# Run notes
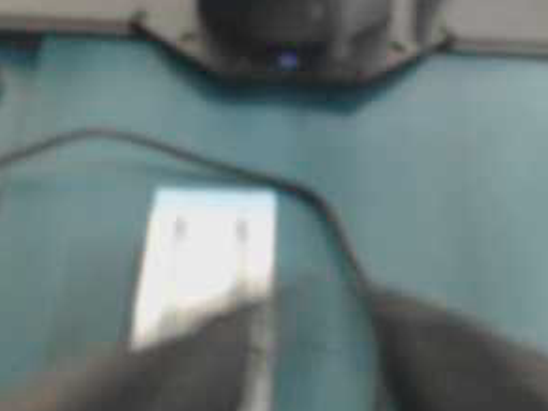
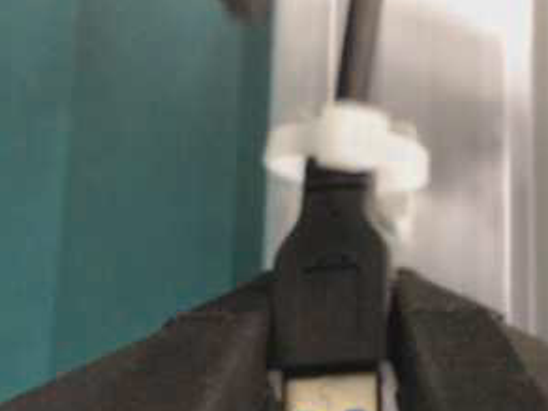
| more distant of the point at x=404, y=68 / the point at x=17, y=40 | the point at x=17, y=40 |
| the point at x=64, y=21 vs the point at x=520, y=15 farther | the point at x=64, y=21 |
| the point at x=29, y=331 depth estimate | 0.23 m |
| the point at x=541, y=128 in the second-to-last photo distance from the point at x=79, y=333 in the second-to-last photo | 0.30 m |
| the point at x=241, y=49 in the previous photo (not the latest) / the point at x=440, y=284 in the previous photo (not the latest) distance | 0.20 m |
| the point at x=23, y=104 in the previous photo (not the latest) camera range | 0.70 m |
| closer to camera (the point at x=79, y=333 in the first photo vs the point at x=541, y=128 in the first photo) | the point at x=79, y=333 in the first photo |
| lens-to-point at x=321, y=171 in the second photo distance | 0.16 m |
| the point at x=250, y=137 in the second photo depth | 0.23 m |
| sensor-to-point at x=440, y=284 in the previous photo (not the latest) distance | 0.60 m |
